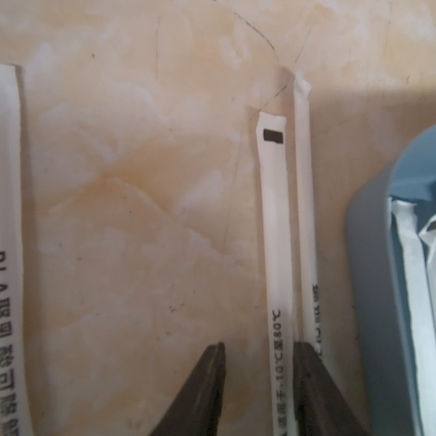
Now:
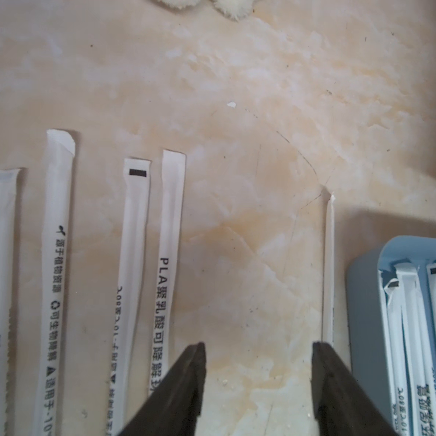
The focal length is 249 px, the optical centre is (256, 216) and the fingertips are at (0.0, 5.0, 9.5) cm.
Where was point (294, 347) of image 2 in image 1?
[254, 356]
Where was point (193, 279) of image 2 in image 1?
[65, 275]
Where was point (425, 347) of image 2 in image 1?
out of view
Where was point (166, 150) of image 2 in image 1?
out of view
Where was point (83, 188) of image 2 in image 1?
out of view
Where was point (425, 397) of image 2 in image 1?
out of view
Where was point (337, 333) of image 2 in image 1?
[329, 323]
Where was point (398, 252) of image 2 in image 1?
out of view
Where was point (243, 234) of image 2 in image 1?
[145, 185]
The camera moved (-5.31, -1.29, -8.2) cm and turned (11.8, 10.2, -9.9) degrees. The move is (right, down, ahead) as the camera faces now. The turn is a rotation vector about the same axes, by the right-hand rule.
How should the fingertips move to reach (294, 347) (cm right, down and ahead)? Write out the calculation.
Match in image 1: (254, 356)
Lens distortion: small
With the camera's turn undone = (254, 356) rotated by (-11.8, -10.2, 9.9) degrees = (171, 432)
Disparity in x = 171 - 294 = -123 px
Pixels from centre = 171 - 256 = -85 px
Depth = (focal length · move right - pixels from centre · move ahead) / disparity = (249 · (-5.31) - (-85) · (-8.2)) / (-123) = (-1322.19 - 697) / (-123) = -2019.19 / (-123) = 16.4 cm
Right of the camera ≈ 2.5 cm
Down from the camera ≈ 8.1 cm
From the fingertips = (right, down, depth) - fingertips = (2.5, 8.1, 16.4) - (0.0, 5.0, 9.5) = (2.5, 3.1, 6.9) cm
Would the fingertips close on that exact spot? no
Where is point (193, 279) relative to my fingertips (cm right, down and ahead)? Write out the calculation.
Match in image 1: (65, 275)
Lens distortion: small
With the camera's turn undone = (65, 275) rotated by (-11.8, -10.2, 9.9) degrees = (-50, 301)
Disparity in x = -50 - 193 = -243 px
Pixels from centre = -50 - 256 = -306 px
Depth = (focal length · move right - pixels from centre · move ahead) / disparity = (249 · (-5.31) - (-306) · (-8.2)) / (-243) = (-1322.19 - 2509.2) / (-243) = -3831.39 / (-243) = 15.8 cm
Right of the camera ≈ -4.0 cm
Down from the camera ≈ 3.8 cm
From the fingertips = (right, down, depth) - fingertips = (-4.0, 3.8, 15.8) - (0.0, 5.0, 9.5) = (-4.0, -1.2, 6.3) cm
Would the fingertips close on that exact spot? no
